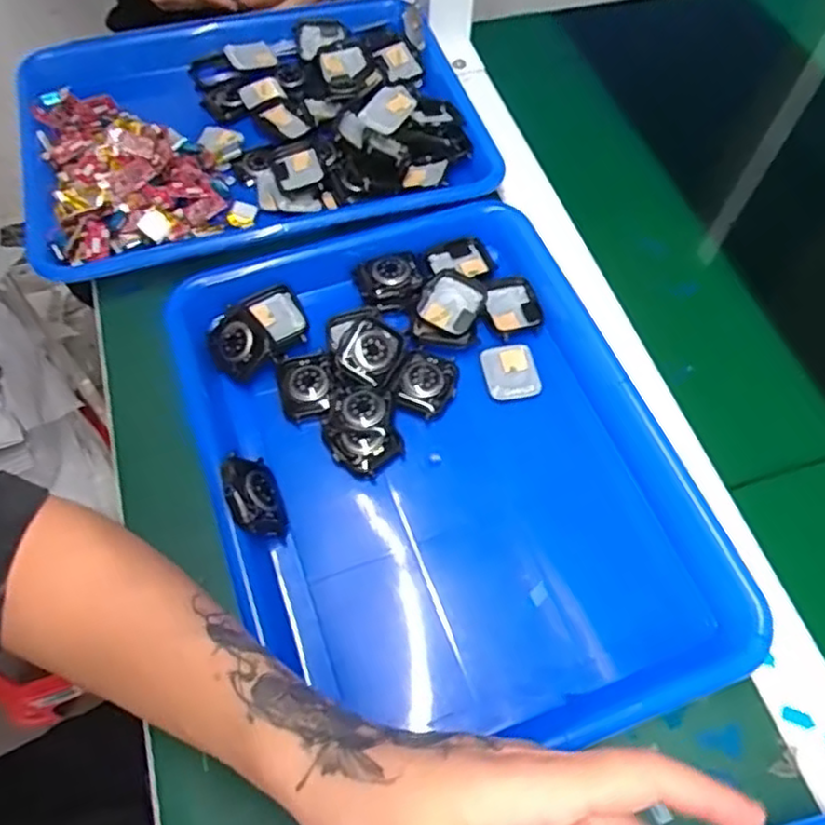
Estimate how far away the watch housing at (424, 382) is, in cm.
43.1
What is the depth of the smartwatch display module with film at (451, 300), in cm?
45.5
